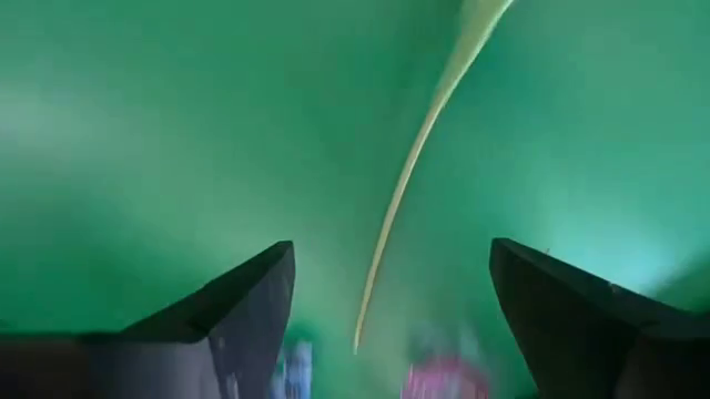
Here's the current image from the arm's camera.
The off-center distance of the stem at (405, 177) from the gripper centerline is 0.019 meters right.
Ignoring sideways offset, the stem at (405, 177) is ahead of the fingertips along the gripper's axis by 0.100 meters.
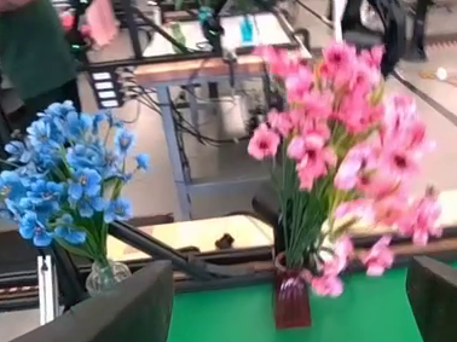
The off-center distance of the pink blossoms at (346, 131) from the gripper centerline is 0.071 meters right.
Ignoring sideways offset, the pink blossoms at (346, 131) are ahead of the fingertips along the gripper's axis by 0.232 meters.
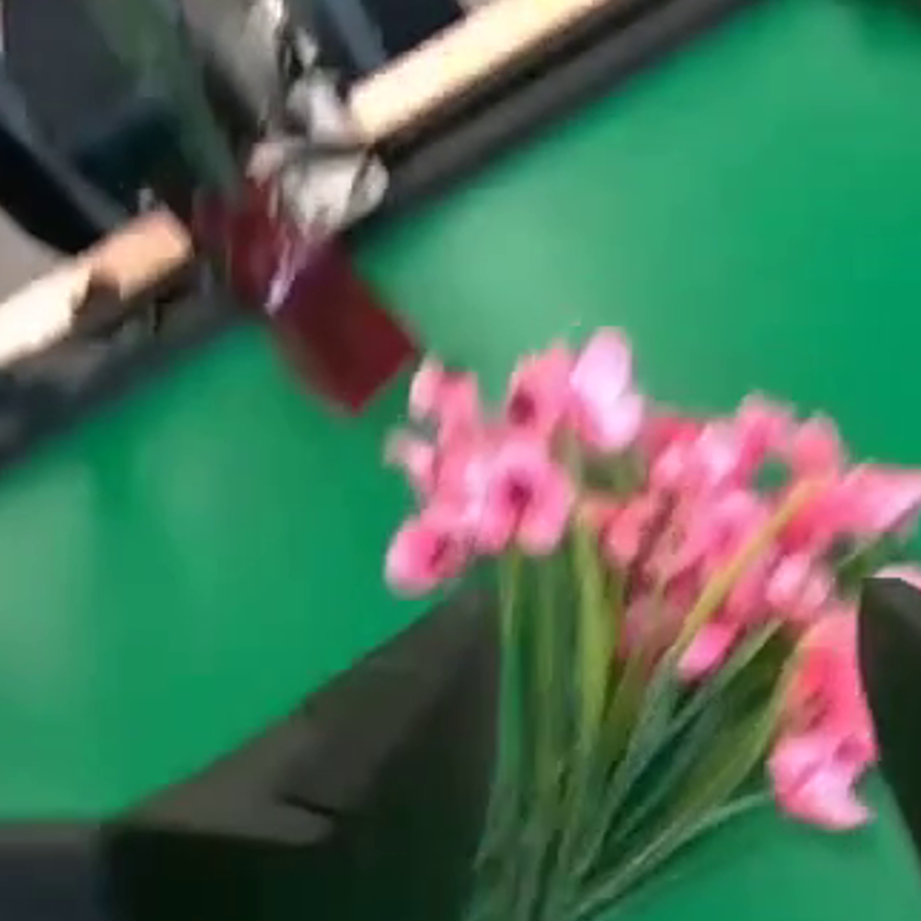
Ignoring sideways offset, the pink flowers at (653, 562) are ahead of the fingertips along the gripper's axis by 0.163 meters.
